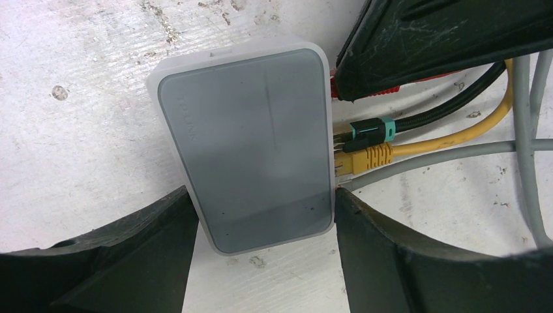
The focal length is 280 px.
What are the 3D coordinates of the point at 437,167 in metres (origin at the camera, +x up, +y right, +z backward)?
(-0.005, 0.113, -0.194)

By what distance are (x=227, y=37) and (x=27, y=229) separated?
14.8cm

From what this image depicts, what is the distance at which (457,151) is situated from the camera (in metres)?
0.189

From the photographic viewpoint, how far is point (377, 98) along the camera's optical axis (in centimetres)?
17.1

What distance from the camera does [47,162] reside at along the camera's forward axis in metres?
0.144

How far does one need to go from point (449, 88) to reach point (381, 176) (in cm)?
7.1

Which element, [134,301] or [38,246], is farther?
[38,246]

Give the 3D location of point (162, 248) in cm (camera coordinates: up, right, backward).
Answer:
(-3.1, -4.0, -10.0)

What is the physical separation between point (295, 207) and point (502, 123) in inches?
6.52

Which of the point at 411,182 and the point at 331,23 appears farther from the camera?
the point at 411,182

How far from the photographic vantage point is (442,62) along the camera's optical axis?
96 mm

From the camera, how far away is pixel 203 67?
10.5 centimetres

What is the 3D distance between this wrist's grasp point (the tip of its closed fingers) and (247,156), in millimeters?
32

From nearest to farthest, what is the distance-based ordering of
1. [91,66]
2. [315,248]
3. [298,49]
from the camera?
[298,49] → [91,66] → [315,248]

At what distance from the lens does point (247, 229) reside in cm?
14.5

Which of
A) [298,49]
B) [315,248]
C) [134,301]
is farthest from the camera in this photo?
[315,248]

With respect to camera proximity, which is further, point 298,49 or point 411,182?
point 411,182

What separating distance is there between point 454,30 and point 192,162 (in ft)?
0.354

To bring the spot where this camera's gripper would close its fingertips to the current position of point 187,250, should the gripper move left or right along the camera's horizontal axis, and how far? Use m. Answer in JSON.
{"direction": "left", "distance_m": 0.034}

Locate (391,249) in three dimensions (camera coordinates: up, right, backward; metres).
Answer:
(-0.023, 0.030, -0.072)

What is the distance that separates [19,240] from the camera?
5.94 inches

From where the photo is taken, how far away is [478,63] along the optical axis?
3.68 inches

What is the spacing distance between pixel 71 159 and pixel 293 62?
125 mm

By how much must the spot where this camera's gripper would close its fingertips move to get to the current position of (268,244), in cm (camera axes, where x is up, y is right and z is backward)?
(-2.8, 0.2, -0.2)

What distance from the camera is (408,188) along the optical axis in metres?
0.193

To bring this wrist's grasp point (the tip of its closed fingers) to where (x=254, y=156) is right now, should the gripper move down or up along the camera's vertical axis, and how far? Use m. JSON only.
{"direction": "up", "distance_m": 0.019}

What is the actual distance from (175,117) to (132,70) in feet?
0.169
